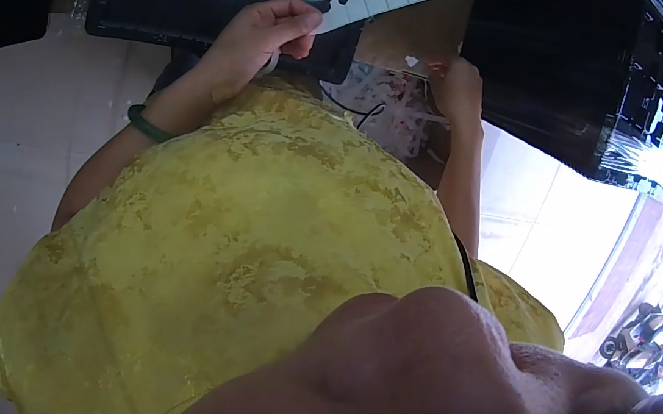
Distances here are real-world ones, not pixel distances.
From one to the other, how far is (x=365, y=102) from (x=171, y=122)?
3.142 ft

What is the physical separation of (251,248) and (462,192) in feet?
1.097

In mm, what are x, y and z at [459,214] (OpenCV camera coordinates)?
(171, 10, 483)

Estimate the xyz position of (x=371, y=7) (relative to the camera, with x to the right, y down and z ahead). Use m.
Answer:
(0.038, -0.189, 0.320)

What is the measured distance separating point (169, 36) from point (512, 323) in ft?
1.546

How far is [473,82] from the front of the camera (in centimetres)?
46.6

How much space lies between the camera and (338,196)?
0.272 m

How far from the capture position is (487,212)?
195.6 centimetres

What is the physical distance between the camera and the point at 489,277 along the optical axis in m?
0.302

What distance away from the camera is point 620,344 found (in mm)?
3343

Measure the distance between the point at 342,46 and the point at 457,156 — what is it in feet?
0.711

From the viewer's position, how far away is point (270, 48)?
13.06 inches

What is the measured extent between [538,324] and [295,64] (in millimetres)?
417

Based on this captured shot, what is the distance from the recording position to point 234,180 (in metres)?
0.257

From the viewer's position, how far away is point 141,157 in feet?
0.819

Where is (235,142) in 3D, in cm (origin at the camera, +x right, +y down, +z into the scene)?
(-7.2, -4.8, 27.5)

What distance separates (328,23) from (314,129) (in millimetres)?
112

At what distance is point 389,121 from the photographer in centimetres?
124.3
